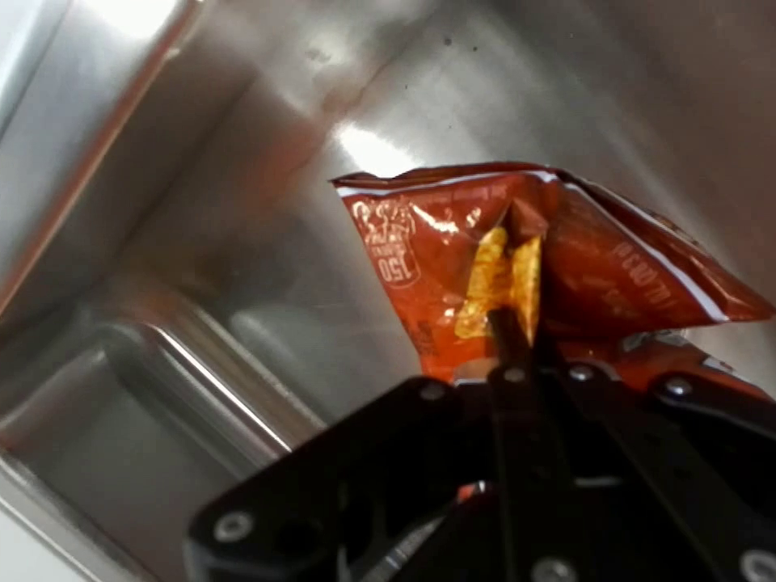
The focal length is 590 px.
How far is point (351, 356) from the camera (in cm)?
29.3
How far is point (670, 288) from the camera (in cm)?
14.2
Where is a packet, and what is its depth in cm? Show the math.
Position in the image: (493, 235)
Edges: (540, 165), (571, 351)
Apparent size = √((571 − 540)² + (351 − 165)²) = 189 px
Physical size ≈ 4.8 cm
Distance = focal length × physical size / apparent size = 590 × 4.8 / 189 = 15.0 cm
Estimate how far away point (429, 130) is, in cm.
24.4
